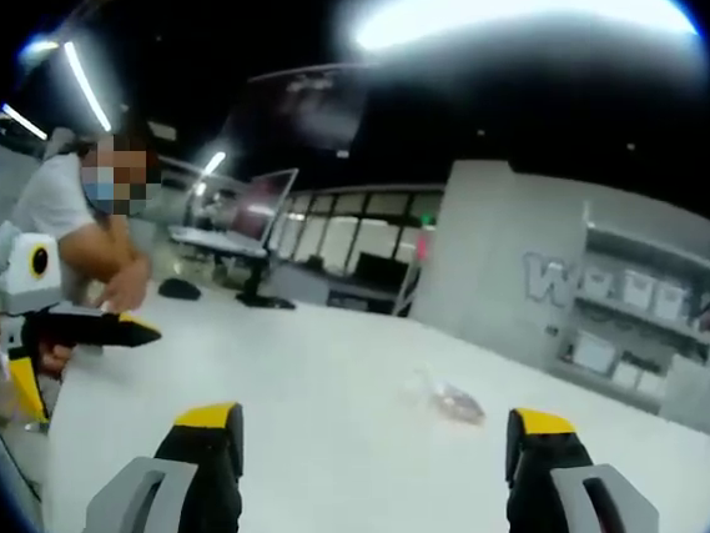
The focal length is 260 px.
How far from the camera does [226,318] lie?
0.483 metres

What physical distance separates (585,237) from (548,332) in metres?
0.990

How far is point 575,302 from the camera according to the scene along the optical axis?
1.760m

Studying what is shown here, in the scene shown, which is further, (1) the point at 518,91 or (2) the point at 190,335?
(1) the point at 518,91

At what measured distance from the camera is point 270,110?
29.94 inches

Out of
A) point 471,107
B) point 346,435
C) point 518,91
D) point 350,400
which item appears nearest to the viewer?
point 346,435

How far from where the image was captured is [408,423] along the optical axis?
11.40 inches

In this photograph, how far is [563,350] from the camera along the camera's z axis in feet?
5.688

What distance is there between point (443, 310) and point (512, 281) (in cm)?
83.9

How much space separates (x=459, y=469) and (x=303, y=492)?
16.8 centimetres

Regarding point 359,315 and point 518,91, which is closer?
point 359,315

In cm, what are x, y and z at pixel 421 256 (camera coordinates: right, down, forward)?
(81.4, -12.9, 319.1)

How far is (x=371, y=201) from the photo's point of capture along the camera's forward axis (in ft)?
15.194

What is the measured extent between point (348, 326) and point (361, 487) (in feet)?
1.946

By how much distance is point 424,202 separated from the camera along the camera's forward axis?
381.0 cm

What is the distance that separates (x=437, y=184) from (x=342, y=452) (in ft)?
12.230

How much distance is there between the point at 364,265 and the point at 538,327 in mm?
2467

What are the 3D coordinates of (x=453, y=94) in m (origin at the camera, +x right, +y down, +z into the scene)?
(1.013, -1.868, 2.240)

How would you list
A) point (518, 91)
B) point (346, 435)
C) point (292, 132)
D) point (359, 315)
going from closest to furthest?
point (346, 435) < point (292, 132) < point (359, 315) < point (518, 91)

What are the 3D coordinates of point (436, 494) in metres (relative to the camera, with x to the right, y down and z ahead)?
(0.071, 0.203, 0.161)

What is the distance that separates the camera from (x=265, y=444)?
0.189 metres

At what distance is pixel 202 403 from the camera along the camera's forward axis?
0.689 feet

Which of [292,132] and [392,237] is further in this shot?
[392,237]
